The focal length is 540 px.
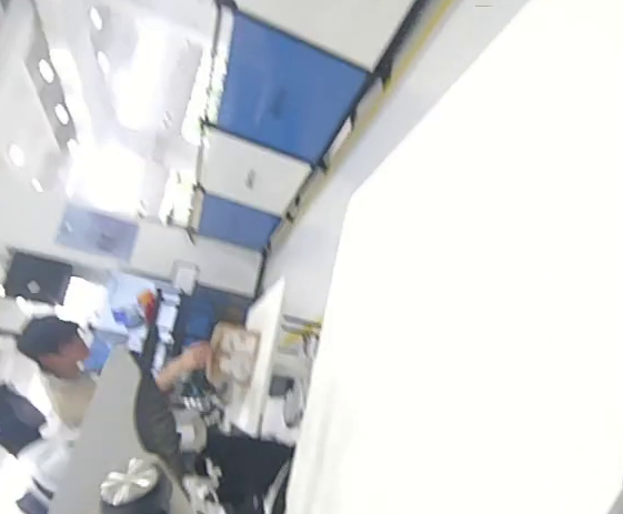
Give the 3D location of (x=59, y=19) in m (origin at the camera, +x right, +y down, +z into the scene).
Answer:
(-2.518, -2.429, 6.326)

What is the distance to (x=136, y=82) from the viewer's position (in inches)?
261.42

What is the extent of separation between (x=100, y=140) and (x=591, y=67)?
22.560ft

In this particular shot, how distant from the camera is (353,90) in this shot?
11.383ft

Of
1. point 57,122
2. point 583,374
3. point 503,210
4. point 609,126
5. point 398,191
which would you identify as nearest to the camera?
point 583,374

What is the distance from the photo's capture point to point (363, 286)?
2.428 ft

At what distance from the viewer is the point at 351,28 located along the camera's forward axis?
3037 mm

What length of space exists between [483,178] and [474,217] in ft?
0.13

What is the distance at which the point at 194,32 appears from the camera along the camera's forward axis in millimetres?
6551

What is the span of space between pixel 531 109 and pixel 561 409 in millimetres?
268

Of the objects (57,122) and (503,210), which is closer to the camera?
(503,210)

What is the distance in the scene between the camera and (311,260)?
12.856 ft

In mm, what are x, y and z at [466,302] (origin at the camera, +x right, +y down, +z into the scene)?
(149, 43, 443)

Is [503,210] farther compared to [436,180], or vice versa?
[436,180]

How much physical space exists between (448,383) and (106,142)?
6.82 metres

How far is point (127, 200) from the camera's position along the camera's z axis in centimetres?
661.2

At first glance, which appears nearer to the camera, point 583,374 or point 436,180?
point 583,374

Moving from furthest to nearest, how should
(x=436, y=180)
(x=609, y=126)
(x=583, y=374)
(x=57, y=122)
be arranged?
1. (x=57, y=122)
2. (x=436, y=180)
3. (x=609, y=126)
4. (x=583, y=374)

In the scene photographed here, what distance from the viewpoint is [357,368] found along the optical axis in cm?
67.2

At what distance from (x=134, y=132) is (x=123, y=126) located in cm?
12.9

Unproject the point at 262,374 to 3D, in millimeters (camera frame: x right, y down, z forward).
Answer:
(-139, 418, 1759)

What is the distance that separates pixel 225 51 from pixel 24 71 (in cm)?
387.4

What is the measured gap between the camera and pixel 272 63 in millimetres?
3461
